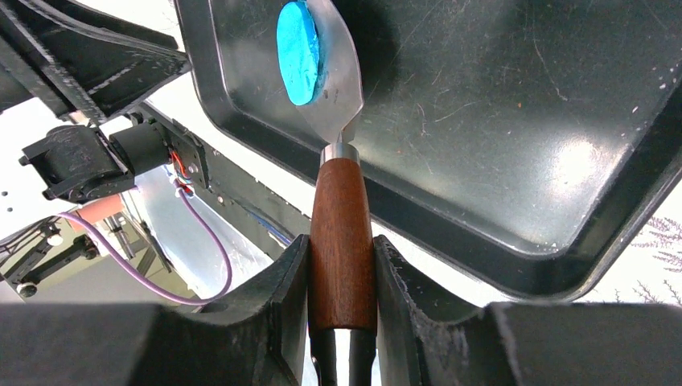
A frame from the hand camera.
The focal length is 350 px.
Query: Would a ruler show the brown wooden handle located at (342,289) as wider than 5cm?
Result: Nope
